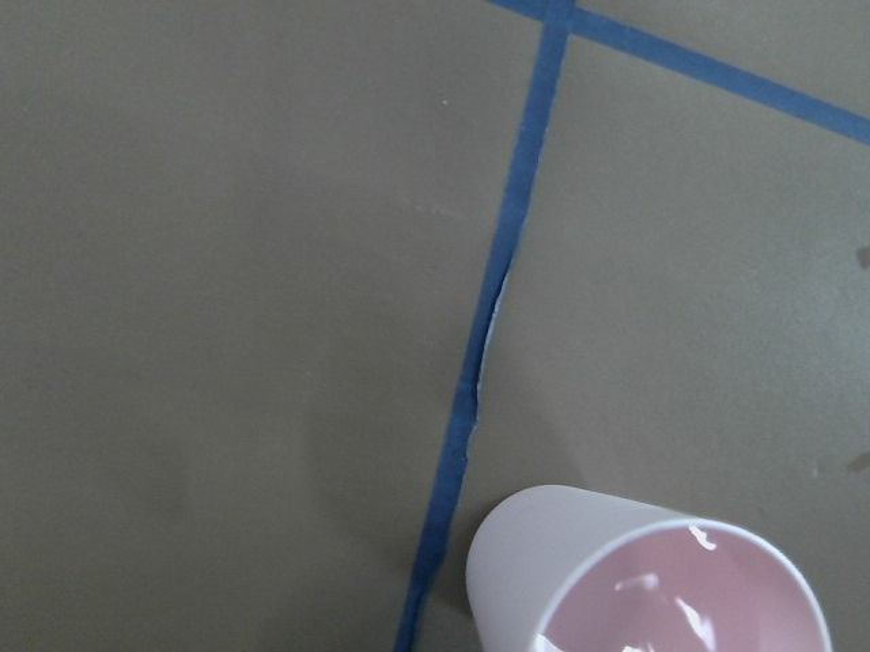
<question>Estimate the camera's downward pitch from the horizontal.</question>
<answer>79°.</answer>
